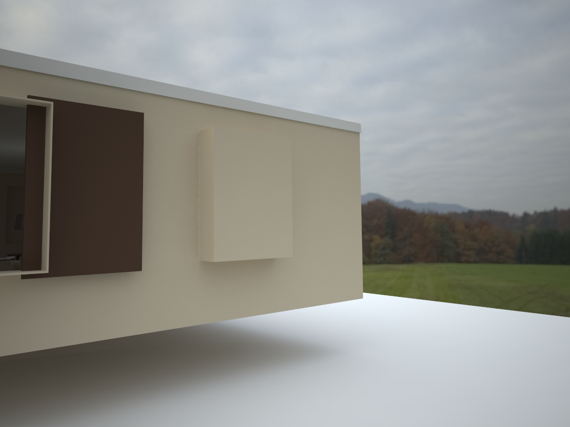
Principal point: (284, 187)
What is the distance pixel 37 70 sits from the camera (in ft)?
13.6

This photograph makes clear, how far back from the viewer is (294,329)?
815cm

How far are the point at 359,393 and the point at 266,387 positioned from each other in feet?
3.22

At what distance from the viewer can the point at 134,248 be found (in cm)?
448

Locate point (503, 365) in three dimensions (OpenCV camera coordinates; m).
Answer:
(2.66, 2.17, 6.00)

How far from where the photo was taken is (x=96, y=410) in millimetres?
4640

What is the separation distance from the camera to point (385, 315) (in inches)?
369

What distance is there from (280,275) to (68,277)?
94.2 inches

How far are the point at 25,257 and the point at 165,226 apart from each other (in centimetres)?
130

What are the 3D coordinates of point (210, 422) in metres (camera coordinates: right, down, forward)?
(-0.65, 2.06, 4.31)

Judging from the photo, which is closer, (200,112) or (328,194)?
(200,112)

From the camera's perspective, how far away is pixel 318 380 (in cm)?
548

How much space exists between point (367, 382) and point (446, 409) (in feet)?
3.33

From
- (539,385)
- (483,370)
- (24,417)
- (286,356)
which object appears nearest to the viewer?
(24,417)

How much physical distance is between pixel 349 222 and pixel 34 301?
3945 millimetres

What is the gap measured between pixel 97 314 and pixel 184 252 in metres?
1.00

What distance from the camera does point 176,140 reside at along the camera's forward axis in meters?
4.98

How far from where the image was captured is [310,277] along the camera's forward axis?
6094 mm

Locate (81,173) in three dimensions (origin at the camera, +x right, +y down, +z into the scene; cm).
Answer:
(-174, -11, 422)

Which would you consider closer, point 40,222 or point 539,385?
point 40,222

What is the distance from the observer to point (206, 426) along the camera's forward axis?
13.9 feet

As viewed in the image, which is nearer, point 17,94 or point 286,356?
point 17,94

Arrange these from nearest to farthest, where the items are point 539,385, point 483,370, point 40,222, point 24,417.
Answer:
point 40,222 < point 24,417 < point 539,385 < point 483,370
